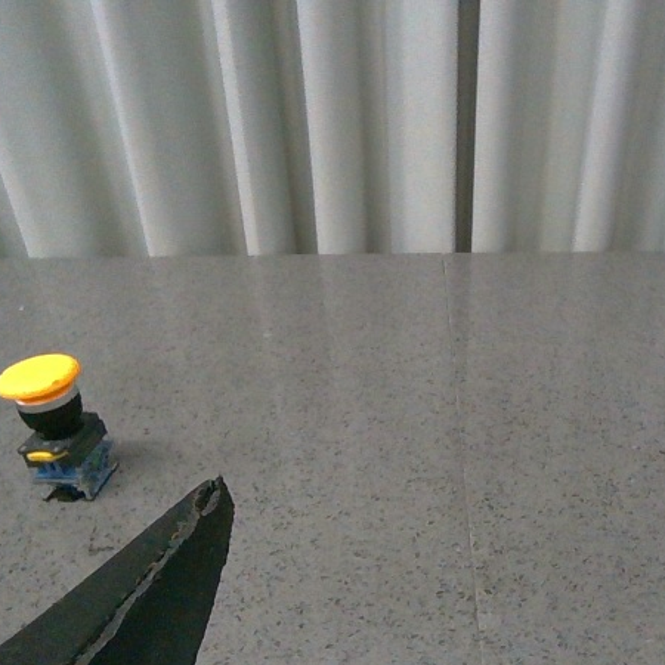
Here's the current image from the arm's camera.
**Along the gripper's pointing direction, would the yellow cap at (40, 377) lie beyond a 80 millimeters advance?**
Yes

**Left of the end effector or right of it, where's the yellow cap at (40, 377)?**
Left

